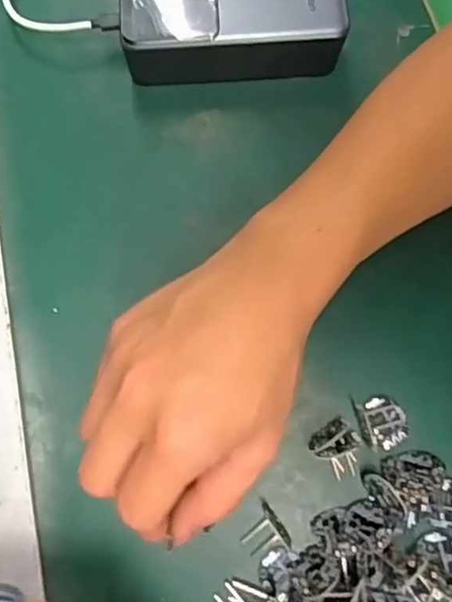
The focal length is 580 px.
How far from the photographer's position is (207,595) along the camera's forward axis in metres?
0.330

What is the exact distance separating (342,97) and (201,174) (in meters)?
0.103

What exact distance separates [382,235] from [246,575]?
7.07 inches

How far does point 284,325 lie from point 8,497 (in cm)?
17.4

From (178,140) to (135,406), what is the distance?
0.164 meters

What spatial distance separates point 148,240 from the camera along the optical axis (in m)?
0.342

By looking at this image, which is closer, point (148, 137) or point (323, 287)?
point (323, 287)

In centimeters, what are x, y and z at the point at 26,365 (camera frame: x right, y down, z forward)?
(-11.0, 3.2, 33.6)

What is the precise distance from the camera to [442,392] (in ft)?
1.139

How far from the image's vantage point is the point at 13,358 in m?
0.336

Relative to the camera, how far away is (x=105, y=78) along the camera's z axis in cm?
33.6

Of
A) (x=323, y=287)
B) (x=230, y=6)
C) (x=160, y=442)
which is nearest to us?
(x=160, y=442)

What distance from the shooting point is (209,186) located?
13.44 inches

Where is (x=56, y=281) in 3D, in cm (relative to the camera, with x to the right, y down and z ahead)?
(-9.7, -1.3, 33.9)

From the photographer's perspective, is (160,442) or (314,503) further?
(314,503)

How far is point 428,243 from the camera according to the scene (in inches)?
13.21

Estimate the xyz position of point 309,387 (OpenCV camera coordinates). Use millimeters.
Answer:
(44, 42, 336)

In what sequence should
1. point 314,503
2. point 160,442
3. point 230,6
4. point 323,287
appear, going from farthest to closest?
point 314,503, point 230,6, point 323,287, point 160,442

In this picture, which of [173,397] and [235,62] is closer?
[173,397]

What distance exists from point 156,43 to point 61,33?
2.96 inches

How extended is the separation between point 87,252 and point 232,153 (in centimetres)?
10.4

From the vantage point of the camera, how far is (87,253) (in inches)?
13.47

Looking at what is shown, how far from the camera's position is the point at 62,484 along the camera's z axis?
12.97 inches
